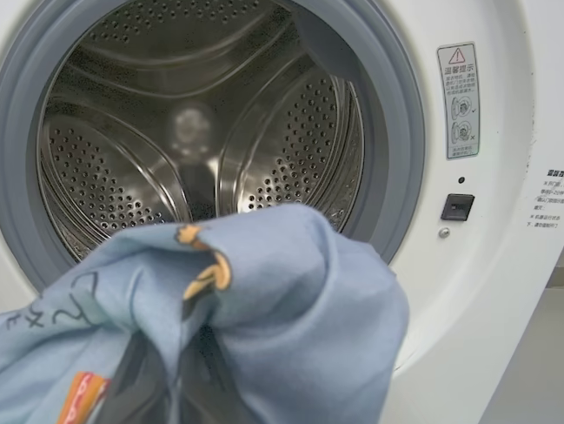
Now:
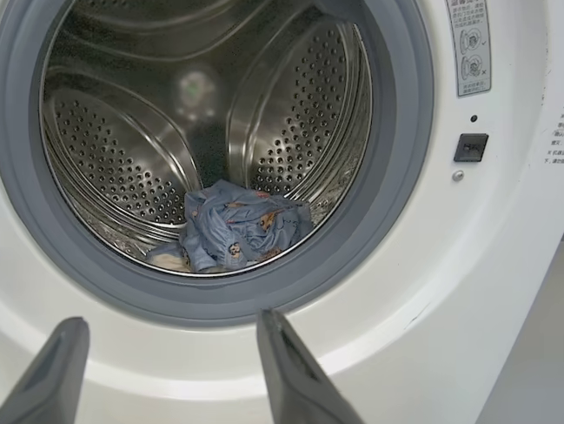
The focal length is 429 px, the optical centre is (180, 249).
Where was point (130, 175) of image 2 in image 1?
[121, 204]
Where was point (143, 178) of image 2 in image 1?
[133, 207]
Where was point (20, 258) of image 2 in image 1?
[5, 286]
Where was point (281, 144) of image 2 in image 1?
[270, 183]
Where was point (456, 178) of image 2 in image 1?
[442, 234]
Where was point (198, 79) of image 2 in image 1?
[193, 116]
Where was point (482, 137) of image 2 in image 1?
[469, 198]
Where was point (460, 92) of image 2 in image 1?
[449, 155]
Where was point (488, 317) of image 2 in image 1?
[469, 370]
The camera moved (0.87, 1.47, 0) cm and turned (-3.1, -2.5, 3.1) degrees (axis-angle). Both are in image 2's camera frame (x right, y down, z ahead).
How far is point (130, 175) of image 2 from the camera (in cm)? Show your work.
In image 1: (121, 204)
Lens distortion: small
Corrected for the turn = (121, 204) rotated by (3.1, 2.5, -3.1) degrees = (137, 183)
Shift in y = 183 − 175 = 8 px, too small to triangulate
Depth by eye ≈ 73.7 cm
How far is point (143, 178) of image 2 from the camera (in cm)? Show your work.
In image 1: (133, 207)
Lens distortion: small
Corrected for the turn = (133, 207) rotated by (3.1, 2.5, -3.1) degrees = (149, 186)
Shift in y = 186 − 178 = 8 px, too small to triangulate
Depth by eye ≈ 73.6 cm
